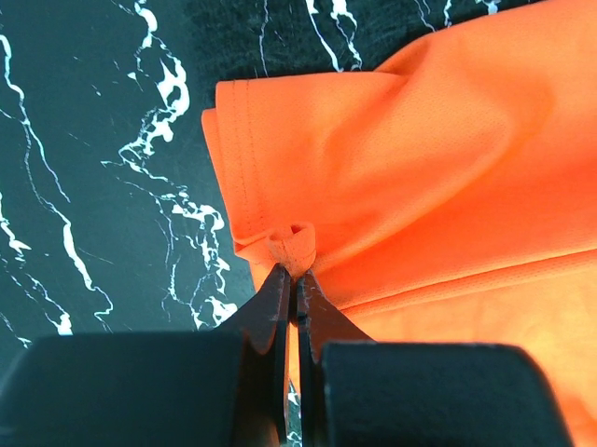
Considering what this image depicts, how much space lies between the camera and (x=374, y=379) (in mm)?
42

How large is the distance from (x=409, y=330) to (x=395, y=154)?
0.375 feet

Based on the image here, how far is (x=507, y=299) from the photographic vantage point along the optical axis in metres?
0.208

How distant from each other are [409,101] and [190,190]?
126 mm

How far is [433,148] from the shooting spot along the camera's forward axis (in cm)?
16.6

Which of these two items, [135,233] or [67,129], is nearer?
[67,129]

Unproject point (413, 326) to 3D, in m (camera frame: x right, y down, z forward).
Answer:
(0.070, 0.061, 0.222)

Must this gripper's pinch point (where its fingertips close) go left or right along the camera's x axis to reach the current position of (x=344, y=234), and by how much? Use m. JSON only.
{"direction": "right", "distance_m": 0.023}

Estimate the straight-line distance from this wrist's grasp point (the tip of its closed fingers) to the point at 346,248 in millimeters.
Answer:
34

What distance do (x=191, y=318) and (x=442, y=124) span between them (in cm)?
19.4

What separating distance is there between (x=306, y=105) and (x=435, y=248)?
0.090 meters

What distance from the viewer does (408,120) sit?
160 mm

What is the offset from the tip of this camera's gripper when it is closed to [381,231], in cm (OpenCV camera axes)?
(4.1, -1.7, 2.3)

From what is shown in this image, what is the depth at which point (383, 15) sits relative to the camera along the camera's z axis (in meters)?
0.166

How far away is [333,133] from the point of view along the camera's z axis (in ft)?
0.551

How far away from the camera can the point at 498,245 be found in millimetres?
167

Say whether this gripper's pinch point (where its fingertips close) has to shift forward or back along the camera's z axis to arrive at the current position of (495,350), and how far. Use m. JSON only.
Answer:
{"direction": "back", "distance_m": 0.116}

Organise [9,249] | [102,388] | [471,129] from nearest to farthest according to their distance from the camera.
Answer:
[102,388] < [471,129] < [9,249]

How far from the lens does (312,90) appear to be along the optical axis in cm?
16.3

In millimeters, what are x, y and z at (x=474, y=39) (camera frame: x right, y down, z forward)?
(73, -79, 151)

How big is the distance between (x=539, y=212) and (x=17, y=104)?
0.276 meters

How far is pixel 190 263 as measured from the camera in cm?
22.8

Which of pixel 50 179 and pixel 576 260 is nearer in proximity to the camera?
pixel 576 260

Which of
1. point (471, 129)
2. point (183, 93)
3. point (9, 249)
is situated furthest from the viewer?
point (9, 249)

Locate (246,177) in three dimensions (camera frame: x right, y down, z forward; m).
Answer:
(-0.026, -0.024, 0.176)

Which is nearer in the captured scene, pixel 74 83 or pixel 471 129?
pixel 471 129

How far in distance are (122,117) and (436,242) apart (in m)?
0.176
